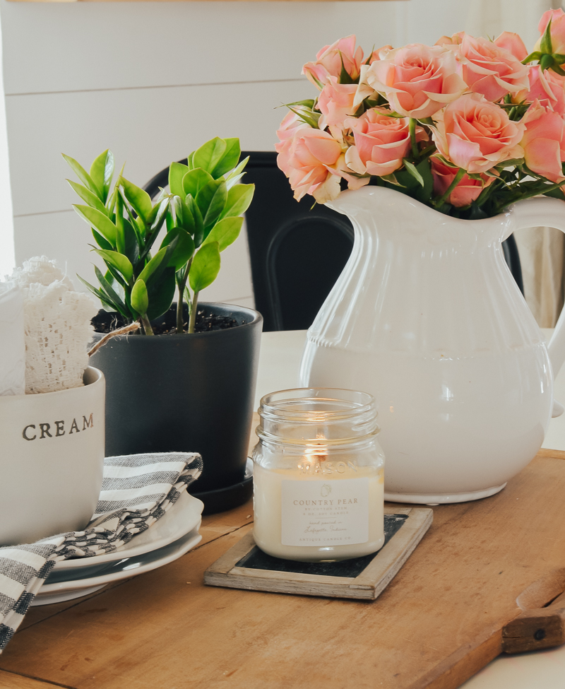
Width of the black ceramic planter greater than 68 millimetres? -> Yes
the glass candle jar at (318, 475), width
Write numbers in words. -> Seventy-five millimetres
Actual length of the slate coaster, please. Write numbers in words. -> One hundred twenty-five millimetres
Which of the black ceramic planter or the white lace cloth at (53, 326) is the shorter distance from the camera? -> The white lace cloth
